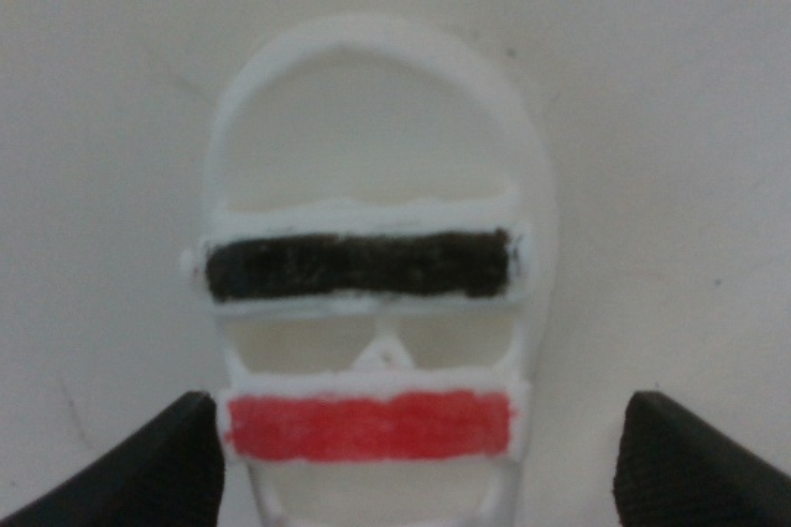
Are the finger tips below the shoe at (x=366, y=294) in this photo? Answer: yes
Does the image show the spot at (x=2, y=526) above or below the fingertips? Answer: below
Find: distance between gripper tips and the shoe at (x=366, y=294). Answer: 4.6 cm
